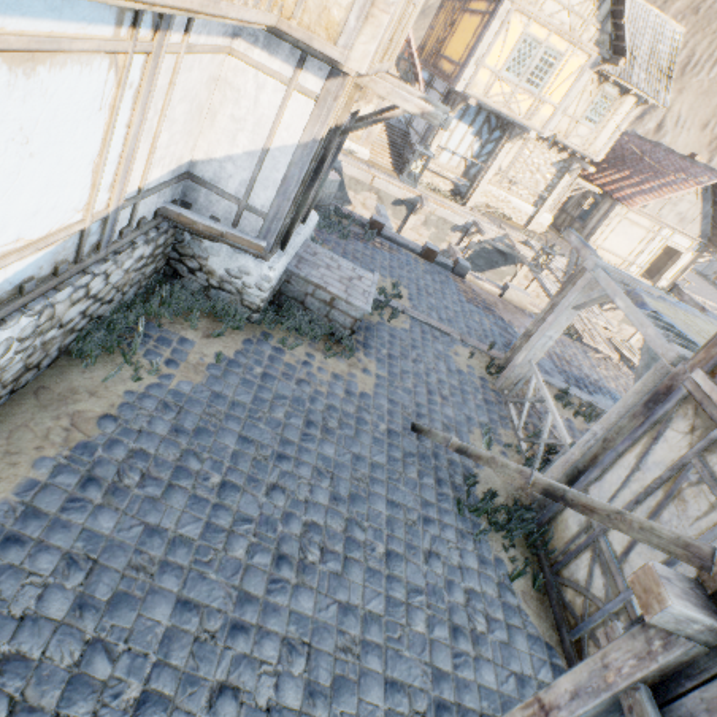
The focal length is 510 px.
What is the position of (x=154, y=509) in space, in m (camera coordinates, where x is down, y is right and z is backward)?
(1.43, -1.97, -4.96)

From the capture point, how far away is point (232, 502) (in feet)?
17.9

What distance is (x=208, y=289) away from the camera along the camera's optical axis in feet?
25.2

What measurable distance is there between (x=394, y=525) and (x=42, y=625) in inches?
145

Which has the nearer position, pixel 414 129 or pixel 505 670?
pixel 505 670

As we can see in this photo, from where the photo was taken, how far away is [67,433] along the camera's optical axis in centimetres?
505

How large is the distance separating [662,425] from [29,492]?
6.58 meters

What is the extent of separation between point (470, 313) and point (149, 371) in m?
8.52

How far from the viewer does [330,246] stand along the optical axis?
11714mm

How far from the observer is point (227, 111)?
21.1 feet

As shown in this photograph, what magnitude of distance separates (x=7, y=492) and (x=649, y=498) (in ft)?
21.0

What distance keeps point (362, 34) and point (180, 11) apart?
2.56 meters

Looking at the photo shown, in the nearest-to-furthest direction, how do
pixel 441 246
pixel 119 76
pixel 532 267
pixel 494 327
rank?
pixel 119 76
pixel 532 267
pixel 494 327
pixel 441 246

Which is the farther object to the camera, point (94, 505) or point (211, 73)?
point (211, 73)

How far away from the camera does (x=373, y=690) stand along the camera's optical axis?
190 inches

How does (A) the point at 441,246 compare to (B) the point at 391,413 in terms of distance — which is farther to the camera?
(A) the point at 441,246

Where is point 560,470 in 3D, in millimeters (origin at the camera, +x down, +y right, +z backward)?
(1536, 2852, -7682)

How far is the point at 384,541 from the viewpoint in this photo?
6096mm

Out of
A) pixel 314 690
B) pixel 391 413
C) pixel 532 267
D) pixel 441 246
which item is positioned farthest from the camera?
pixel 441 246

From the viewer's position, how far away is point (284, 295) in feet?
27.9

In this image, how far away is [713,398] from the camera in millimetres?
5670

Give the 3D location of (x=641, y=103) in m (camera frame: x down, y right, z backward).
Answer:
(-10.77, 11.85, -21.00)

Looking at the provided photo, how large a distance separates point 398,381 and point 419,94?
4.73m
